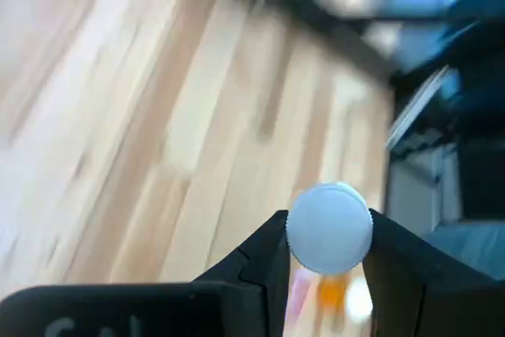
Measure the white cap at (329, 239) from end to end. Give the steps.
Real size: about 2.6 cm
Opposite edges: (329, 183), (329, 273)
Size in the image = 273 - 183 = 90 px
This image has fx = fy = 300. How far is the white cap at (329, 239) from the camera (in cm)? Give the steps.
Depth = focal length * real size / size in the image = 300 * 2.6 / 90 = 8.7 cm
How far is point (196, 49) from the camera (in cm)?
38.4
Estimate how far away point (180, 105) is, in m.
0.357
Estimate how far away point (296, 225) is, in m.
0.088
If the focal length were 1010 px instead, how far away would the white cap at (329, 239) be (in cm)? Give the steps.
Depth = focal length * real size / size in the image = 1010 * 2.6 / 90 = 29.2 cm
